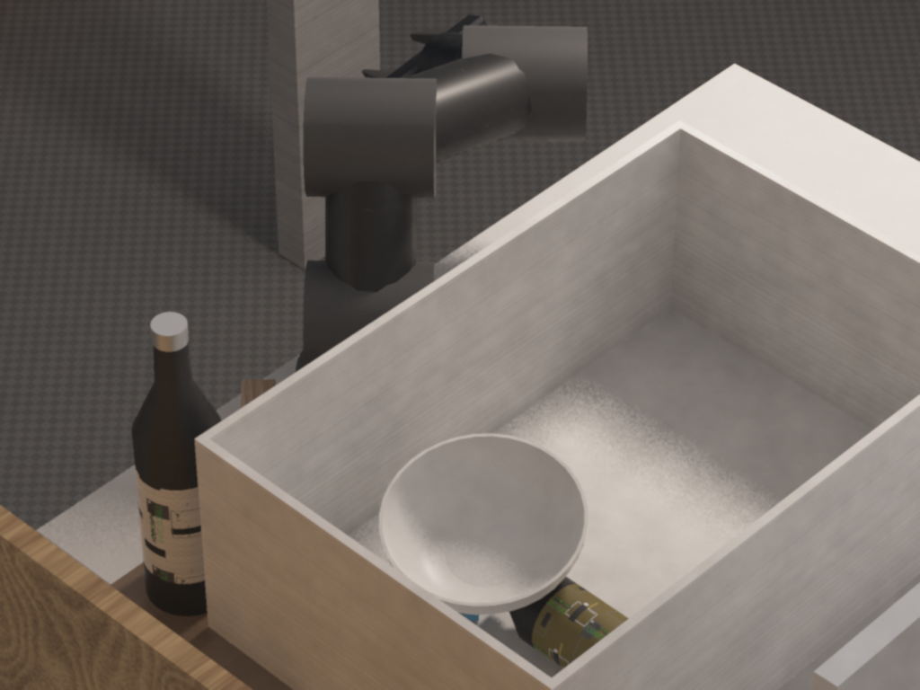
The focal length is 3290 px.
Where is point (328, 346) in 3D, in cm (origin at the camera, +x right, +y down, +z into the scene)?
(-11.8, 0.1, 295.8)

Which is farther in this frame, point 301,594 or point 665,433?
point 665,433

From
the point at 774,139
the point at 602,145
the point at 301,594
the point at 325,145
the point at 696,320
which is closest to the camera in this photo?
the point at 301,594

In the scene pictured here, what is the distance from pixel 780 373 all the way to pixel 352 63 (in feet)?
4.437

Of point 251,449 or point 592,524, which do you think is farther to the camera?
point 592,524

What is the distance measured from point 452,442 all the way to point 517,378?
20.0 centimetres

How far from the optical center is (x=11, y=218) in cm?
452.0

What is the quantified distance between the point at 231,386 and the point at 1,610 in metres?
1.877

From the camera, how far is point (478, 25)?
309.8cm

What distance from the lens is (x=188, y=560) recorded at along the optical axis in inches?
110.36

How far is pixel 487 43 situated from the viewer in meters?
3.060

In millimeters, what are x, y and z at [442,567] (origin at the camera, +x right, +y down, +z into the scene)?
(-15, 189, 2803)

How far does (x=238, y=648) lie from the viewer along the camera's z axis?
9.245ft

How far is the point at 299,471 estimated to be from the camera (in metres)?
2.814

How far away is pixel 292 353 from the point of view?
430.8 cm

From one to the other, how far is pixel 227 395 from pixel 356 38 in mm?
493

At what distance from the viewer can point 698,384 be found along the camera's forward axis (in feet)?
10.069
